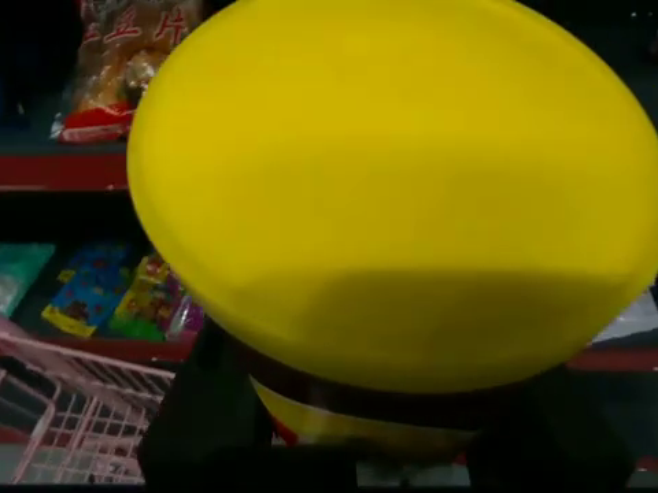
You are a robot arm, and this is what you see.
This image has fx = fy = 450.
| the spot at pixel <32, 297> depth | 91.5 cm. |
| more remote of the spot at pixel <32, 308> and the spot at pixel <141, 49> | The spot at pixel <32, 308>. |
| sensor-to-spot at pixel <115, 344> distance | 83.9 cm. |
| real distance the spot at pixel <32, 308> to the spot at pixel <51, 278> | 7.2 cm. |
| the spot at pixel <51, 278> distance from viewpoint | 94.0 cm. |
